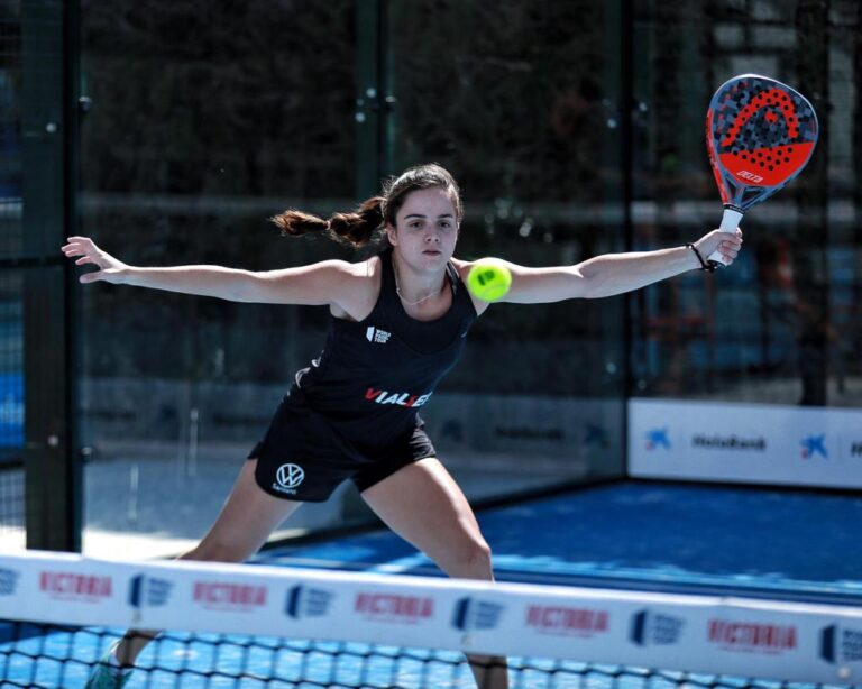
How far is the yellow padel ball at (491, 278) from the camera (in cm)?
846.1
